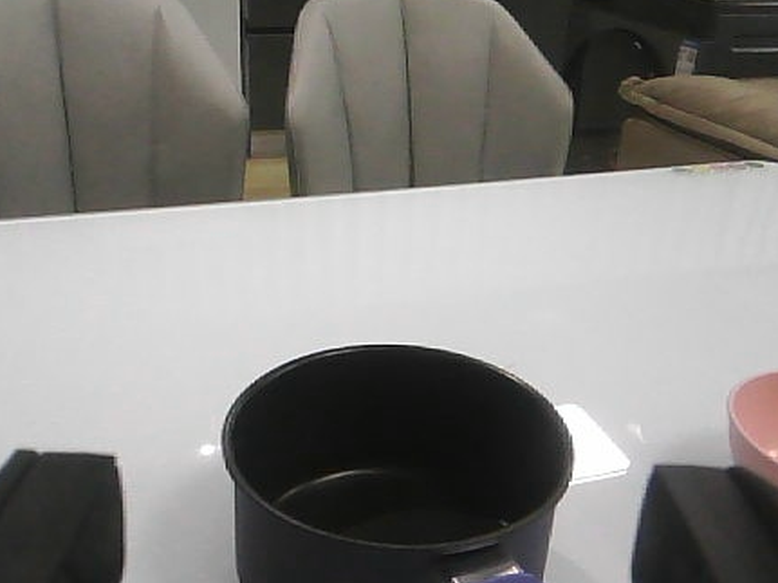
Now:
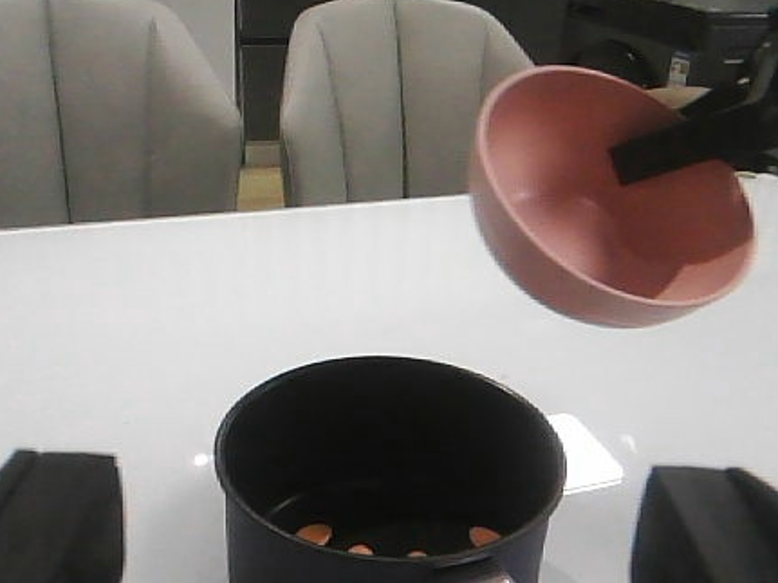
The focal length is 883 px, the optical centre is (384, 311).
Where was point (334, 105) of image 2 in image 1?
[340, 94]
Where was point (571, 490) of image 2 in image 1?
[577, 479]
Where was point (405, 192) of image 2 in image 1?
[411, 181]
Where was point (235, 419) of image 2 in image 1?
[242, 408]
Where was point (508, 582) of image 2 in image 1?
[515, 569]
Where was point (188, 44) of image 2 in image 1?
[194, 33]
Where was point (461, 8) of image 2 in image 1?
out of view
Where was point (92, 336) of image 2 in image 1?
[100, 325]
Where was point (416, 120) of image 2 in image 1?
[422, 108]
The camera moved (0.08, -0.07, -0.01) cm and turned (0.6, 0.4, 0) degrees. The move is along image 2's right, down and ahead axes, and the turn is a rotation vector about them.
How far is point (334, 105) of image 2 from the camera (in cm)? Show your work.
Match in image 1: (340, 94)
Lens distortion: small
Corrected for the turn = (340, 94) rotated by (-0.6, -0.4, 0) degrees = (334, 104)
Disparity in y = 104 − 105 = -1 px, too small to triangulate
Estimated depth ≈ 135.0 cm
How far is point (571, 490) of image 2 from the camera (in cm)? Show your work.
Match in image 1: (577, 479)
Lens distortion: small
Corrected for the turn = (577, 479) rotated by (-0.6, -0.4, 0) degrees = (571, 488)
Disparity in y = 488 − 490 = -2 px, too small to triangulate
Estimated depth ≈ 54.1 cm
